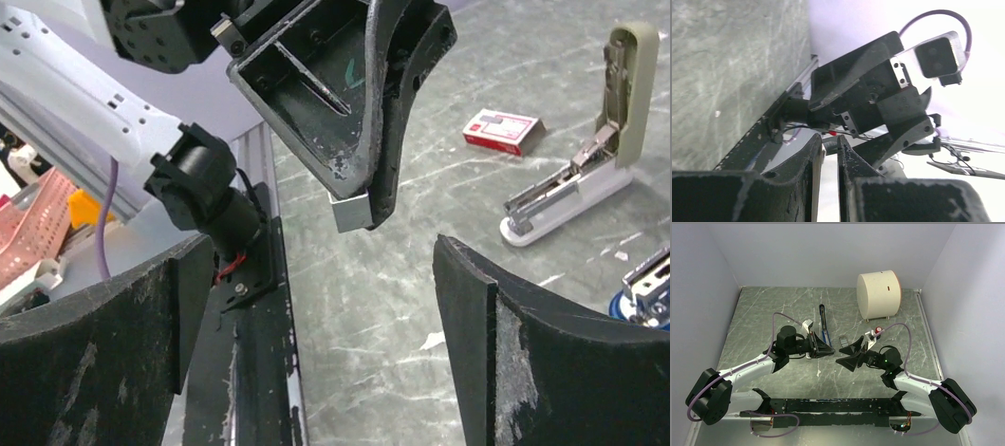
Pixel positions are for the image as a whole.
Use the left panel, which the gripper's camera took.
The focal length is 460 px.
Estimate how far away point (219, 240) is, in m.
0.508
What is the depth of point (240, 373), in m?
0.412
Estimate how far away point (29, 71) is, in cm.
40.3
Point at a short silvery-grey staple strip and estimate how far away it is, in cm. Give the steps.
Location: (353, 210)
Edges: (334, 217), (371, 209)
Span in the image = √((371 - 334)² + (217 - 209)²) = 38 px
True span ≈ 1.3 cm
Distance = focal length × true span / span in the image = 460 × 1.3 / 38 = 15.7 cm
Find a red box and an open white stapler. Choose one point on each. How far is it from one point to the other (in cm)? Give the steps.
Red box: pixel (503, 129), depth ≈ 43.8 cm
Open white stapler: pixel (580, 171), depth ≈ 33.7 cm
Offset across the image ≈ 4.9 cm
Depth offset = 43.8 - 33.7 = 10.1 cm
Straight-line distance = √(offset across the image² + depth offset²) = √(4.9² + 10.1²) = 11.2 cm
